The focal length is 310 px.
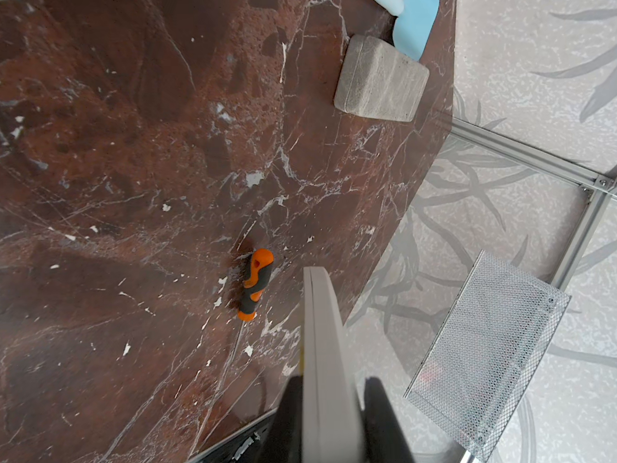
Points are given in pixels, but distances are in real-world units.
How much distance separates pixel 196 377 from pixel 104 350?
0.436 feet

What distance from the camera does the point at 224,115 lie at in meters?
0.223

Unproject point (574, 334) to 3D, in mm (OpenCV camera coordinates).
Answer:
(582, 209, 633)

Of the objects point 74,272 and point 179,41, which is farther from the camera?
point 74,272

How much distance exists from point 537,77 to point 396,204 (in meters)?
0.342

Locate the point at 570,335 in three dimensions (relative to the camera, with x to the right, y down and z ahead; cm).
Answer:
(57.6, 21.2, 63.6)

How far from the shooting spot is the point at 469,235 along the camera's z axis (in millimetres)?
753

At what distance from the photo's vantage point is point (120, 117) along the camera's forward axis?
0.175 meters

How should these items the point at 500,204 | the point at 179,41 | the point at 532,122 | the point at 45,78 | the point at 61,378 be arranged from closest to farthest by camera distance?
1. the point at 45,78
2. the point at 179,41
3. the point at 61,378
4. the point at 532,122
5. the point at 500,204

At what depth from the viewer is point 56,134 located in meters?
0.158

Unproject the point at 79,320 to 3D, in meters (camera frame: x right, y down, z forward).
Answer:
(-0.143, 0.051, 0.216)

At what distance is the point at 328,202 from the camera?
409 millimetres

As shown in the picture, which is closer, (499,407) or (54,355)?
(54,355)

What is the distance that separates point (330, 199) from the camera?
408mm

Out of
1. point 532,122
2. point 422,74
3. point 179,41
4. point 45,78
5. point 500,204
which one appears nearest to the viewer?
point 45,78

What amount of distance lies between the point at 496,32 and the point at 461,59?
4.11 inches

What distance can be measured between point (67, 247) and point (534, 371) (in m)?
0.791

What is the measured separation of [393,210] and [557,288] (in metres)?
0.392

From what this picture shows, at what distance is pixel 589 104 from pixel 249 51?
2.055 ft

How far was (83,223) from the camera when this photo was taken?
18.8 centimetres

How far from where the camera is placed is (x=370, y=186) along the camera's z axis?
498 mm

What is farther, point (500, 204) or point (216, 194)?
point (500, 204)

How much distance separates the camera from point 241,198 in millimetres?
277
